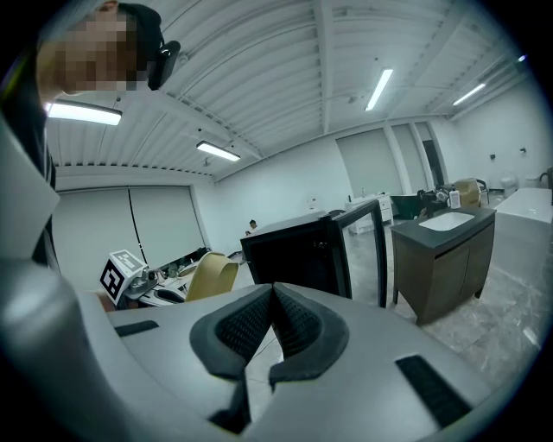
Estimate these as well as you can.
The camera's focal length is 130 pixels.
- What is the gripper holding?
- The gripper isn't holding anything; its fingertips are closed together.
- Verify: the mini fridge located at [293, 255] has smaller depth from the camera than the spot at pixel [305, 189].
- yes
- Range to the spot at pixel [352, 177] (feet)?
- Around 10.6 ft.
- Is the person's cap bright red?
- No, the cap is black.
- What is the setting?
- It's a large indoor room with white walls, a ribbed white ceiling and strip lights.
